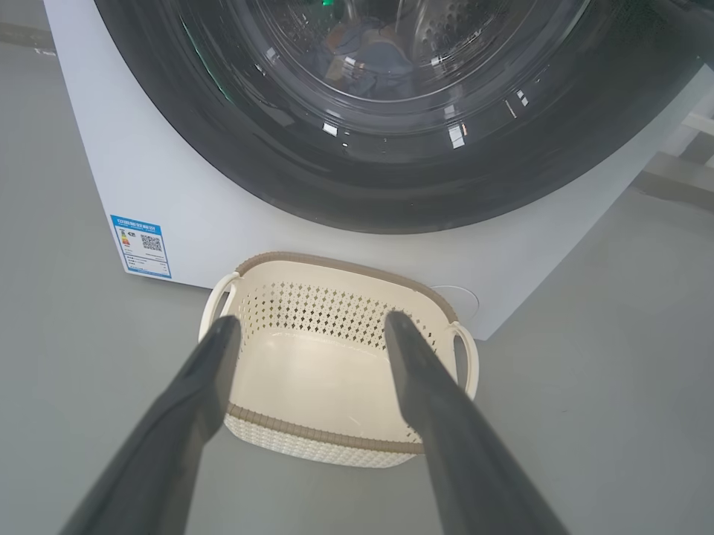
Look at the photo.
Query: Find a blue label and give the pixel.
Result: (142, 244)
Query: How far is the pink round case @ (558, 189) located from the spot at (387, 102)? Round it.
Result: no pink round case visible
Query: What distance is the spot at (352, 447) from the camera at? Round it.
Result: about 13in
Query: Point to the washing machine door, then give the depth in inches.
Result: (411, 148), 14in
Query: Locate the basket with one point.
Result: (323, 371)
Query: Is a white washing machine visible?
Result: yep
